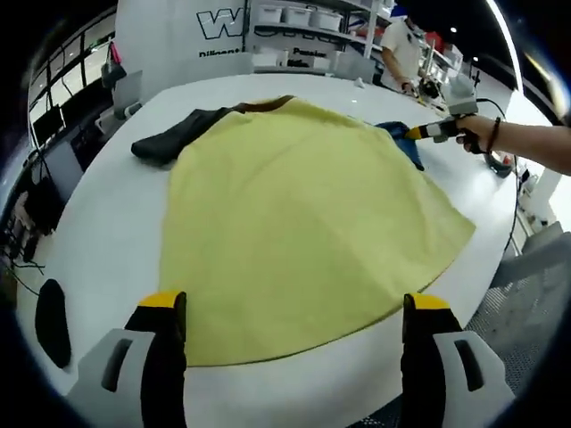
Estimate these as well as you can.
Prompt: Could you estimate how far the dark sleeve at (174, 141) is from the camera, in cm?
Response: 21.3cm.

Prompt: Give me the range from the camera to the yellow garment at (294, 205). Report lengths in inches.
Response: The depth is 7.0in.

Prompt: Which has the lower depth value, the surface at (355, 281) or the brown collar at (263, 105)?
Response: Looks like the surface at (355, 281).

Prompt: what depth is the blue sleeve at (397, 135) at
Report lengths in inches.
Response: 12.0in or so.

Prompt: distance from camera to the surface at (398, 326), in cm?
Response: 10.8cm, roughly.

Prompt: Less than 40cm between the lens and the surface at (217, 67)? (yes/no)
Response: no

